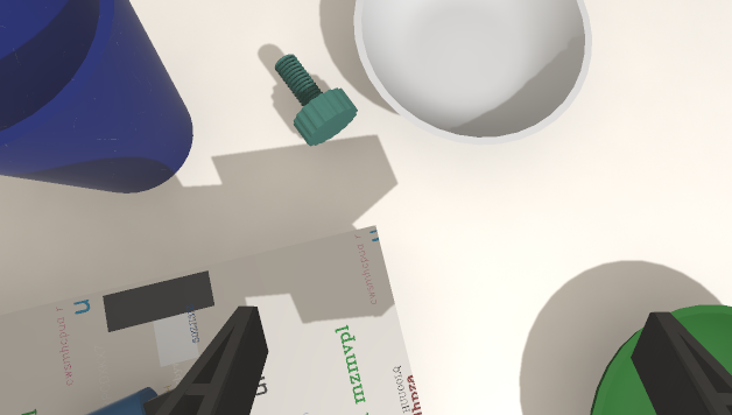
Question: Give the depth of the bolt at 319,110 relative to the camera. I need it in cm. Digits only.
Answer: 17.4

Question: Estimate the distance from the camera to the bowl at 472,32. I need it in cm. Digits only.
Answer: 20.4

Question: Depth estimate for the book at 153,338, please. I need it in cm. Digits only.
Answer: 15.0

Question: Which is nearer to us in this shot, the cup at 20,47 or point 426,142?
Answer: cup at 20,47

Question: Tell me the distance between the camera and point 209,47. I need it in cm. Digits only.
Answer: 20.1

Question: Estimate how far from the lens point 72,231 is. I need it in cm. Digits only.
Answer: 18.7

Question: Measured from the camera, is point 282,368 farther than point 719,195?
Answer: No.

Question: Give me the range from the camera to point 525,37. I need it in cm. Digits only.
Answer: 20.3

